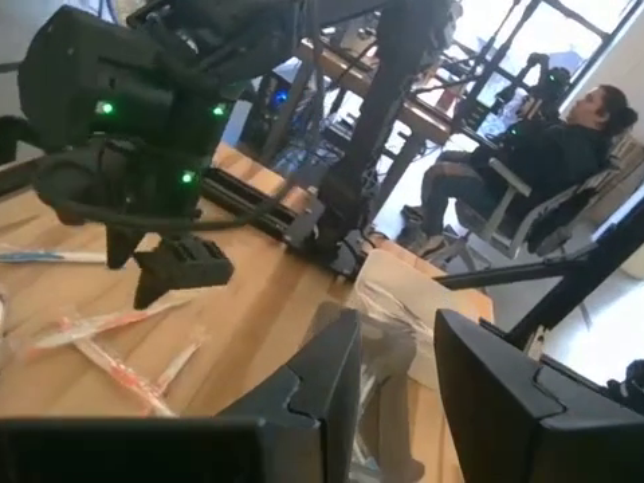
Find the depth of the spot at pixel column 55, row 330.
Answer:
0.453 meters
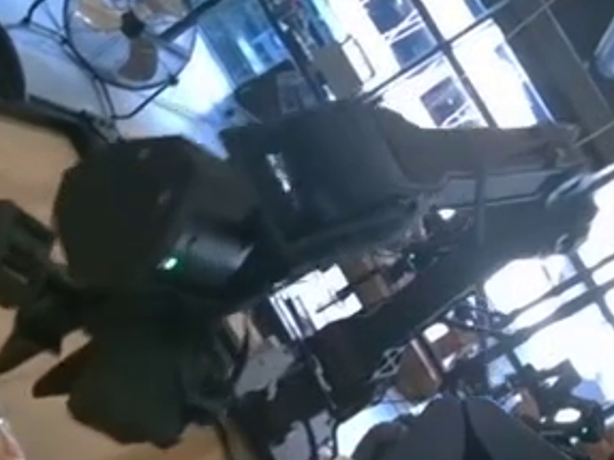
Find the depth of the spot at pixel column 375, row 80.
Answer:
4.619 meters
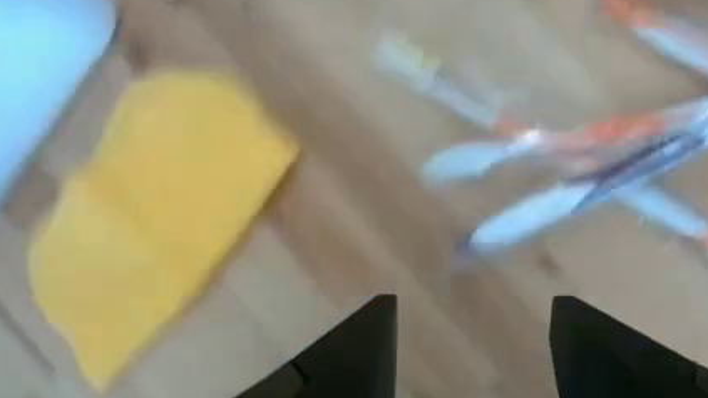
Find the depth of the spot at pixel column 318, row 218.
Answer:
0.292 meters
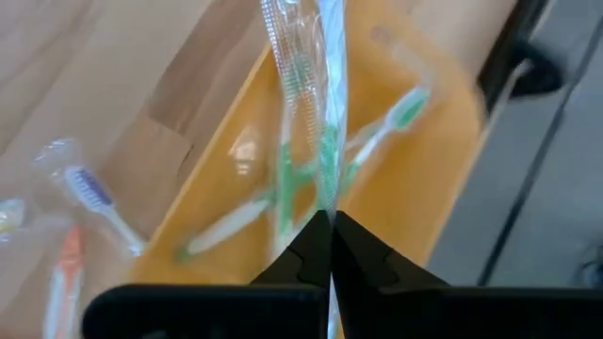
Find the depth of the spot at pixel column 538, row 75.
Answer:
0.292 meters
